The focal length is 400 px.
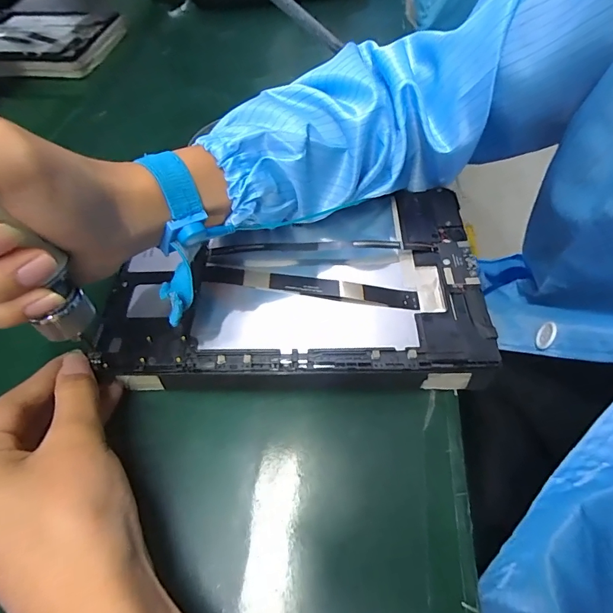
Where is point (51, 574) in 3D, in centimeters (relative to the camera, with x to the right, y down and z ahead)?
(-9.1, 9.6, 14.3)

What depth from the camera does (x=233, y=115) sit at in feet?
0.816

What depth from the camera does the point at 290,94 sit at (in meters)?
0.259

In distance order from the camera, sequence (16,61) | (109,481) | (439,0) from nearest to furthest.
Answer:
(109,481), (16,61), (439,0)

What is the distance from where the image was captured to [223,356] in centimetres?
23.2

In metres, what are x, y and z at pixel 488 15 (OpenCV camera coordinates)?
(0.102, -0.162, 0.222)

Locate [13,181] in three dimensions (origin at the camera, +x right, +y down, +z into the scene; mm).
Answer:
(-101, -43, 137)

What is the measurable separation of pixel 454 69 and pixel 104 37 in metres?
0.528

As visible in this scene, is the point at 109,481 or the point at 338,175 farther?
the point at 338,175

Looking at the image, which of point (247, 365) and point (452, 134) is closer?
point (247, 365)

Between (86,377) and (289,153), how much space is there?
6.57 inches

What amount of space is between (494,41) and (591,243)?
5.15 inches

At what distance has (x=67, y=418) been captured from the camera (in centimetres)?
18.6

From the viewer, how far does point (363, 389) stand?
9.77 inches

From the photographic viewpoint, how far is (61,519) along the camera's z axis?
0.152m

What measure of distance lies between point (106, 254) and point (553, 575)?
0.346 metres

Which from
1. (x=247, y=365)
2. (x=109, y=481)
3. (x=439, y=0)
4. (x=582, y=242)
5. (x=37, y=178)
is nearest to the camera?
(x=37, y=178)

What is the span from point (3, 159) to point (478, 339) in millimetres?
231

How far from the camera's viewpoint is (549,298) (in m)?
0.345

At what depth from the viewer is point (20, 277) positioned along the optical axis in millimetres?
160

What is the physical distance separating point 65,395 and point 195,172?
132 millimetres

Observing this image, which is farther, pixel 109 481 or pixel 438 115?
pixel 438 115

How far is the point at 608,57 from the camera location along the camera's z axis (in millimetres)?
201
